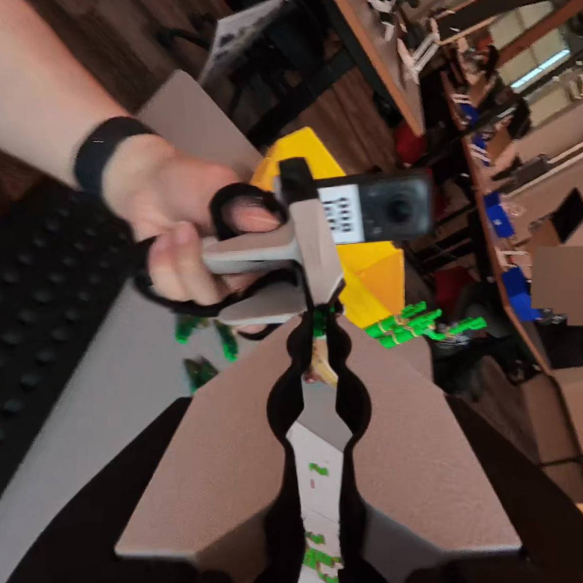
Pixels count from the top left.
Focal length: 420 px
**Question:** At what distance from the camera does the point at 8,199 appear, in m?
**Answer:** 1.169

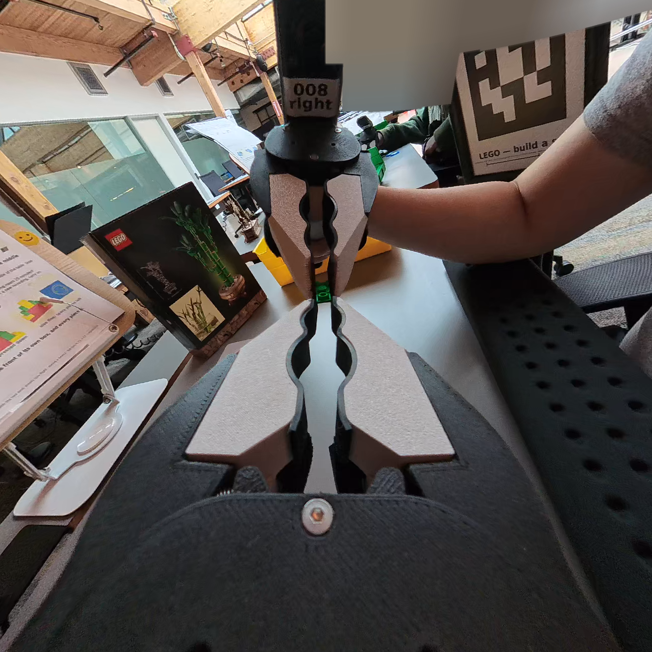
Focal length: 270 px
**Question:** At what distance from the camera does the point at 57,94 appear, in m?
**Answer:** 3.998

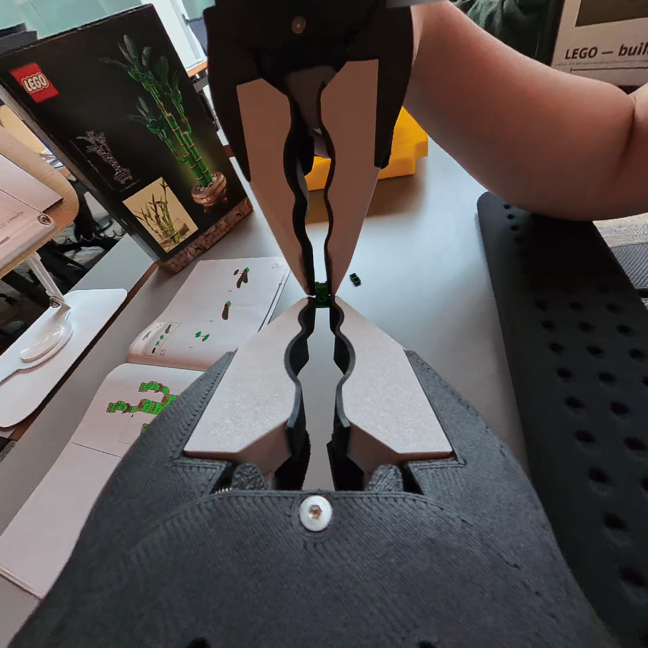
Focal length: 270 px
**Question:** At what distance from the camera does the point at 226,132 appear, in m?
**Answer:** 0.131

